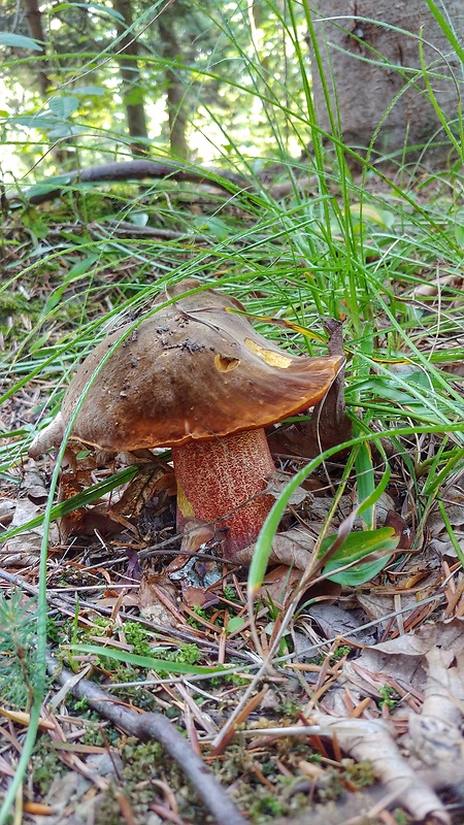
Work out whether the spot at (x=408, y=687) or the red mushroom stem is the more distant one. red mushroom stem
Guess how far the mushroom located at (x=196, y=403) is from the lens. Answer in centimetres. 35.5
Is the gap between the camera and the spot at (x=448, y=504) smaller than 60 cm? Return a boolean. true
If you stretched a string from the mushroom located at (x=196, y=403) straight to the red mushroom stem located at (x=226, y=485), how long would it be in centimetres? 5.6
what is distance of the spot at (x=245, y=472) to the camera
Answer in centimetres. 39.6
